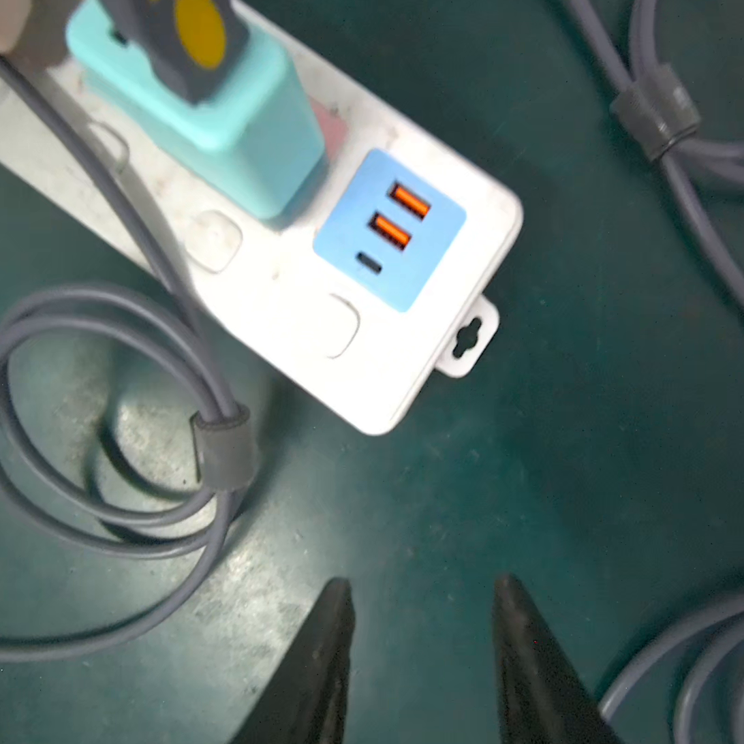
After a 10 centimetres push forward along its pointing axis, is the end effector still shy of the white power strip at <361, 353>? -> No
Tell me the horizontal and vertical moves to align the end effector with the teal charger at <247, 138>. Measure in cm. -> 3.5 centimetres left and 8.1 centimetres up
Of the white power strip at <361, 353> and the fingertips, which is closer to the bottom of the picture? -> The fingertips
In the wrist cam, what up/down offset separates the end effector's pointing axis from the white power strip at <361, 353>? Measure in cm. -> 2.5 centimetres up
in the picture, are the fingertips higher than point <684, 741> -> Yes
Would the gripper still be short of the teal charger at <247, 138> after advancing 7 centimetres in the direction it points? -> No
